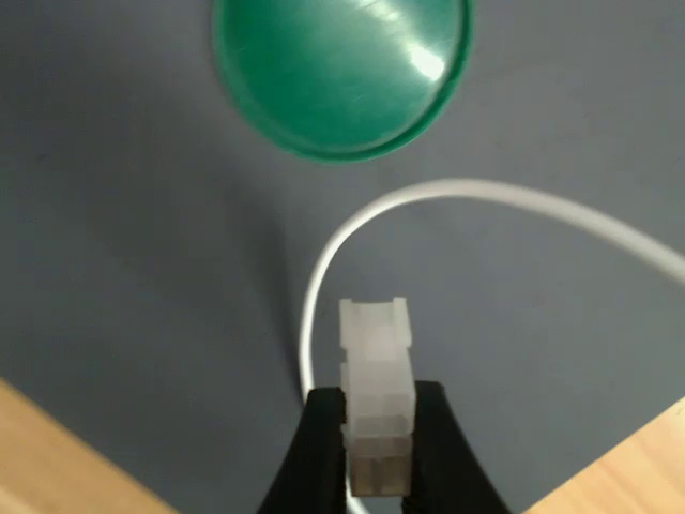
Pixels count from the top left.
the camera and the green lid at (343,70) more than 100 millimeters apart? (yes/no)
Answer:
yes
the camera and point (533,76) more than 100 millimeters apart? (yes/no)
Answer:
yes
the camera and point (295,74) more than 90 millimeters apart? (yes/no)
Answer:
yes
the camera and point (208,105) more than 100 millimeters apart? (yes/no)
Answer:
yes
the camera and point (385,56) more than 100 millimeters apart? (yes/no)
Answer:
yes
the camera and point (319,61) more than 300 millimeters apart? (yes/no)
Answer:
no
